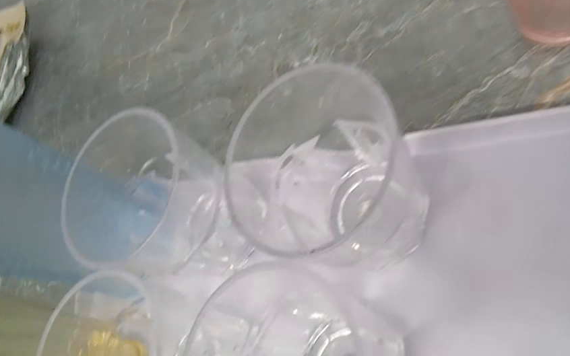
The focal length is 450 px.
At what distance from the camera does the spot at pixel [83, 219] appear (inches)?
Roughly 11.0 inches.
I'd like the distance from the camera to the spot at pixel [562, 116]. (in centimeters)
Roughly 21.8 centimeters.
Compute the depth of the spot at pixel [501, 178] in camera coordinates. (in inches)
Roughly 9.2 inches.
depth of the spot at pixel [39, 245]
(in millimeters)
Roughly 276 millimeters.
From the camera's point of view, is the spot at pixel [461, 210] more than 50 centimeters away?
No.
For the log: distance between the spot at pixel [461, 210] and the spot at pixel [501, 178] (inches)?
Roughly 1.1 inches.
